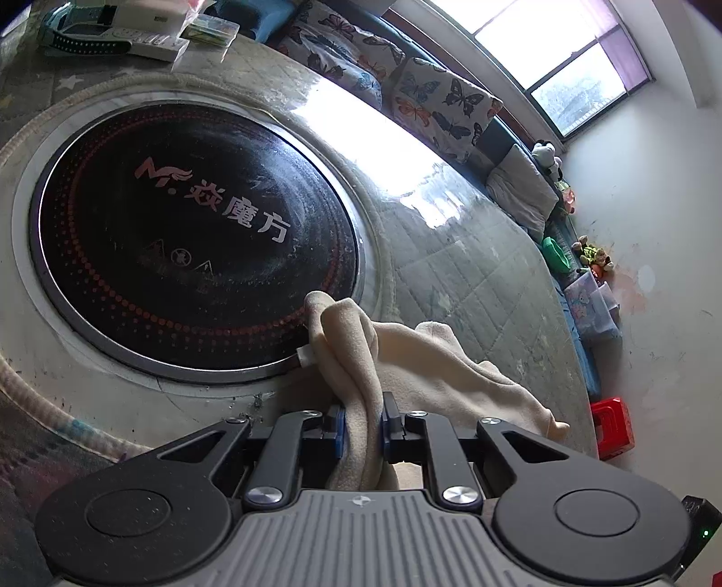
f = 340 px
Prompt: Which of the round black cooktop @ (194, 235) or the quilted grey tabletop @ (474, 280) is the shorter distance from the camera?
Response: round black cooktop

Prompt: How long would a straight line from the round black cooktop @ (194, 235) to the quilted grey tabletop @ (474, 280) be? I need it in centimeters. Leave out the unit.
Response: 29.4

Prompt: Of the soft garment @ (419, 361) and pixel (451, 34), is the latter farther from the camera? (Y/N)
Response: Y

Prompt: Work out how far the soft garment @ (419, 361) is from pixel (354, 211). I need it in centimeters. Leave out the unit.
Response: 15.4

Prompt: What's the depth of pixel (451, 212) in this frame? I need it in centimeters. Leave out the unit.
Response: 41.9

